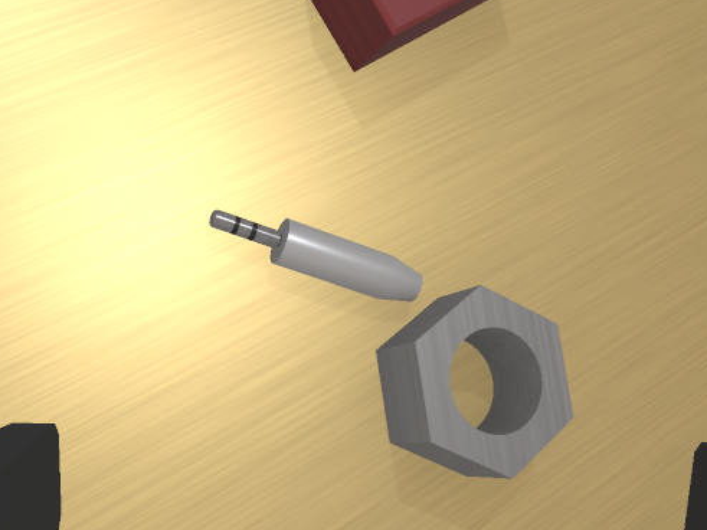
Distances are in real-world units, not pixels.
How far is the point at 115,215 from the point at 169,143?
1.8 centimetres

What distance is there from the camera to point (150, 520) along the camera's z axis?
16.0 centimetres

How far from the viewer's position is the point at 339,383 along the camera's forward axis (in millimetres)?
180

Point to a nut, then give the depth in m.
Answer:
(514, 373), 0.188 m

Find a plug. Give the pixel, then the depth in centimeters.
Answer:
(329, 257), 17.5 centimeters

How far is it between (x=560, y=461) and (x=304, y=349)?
0.206ft

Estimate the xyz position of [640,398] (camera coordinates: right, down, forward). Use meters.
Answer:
(0.064, 0.030, 0.210)

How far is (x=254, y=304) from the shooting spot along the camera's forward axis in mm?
176

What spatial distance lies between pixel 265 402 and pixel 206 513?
23mm

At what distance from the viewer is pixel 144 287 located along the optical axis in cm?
16.8

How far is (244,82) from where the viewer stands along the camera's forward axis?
184 mm

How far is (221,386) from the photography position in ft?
0.559

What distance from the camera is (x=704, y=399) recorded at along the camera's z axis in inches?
8.57

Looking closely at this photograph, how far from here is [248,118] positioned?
0.600ft

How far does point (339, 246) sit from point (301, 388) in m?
0.028

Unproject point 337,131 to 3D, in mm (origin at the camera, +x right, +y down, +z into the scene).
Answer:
(-3, -27, 191)
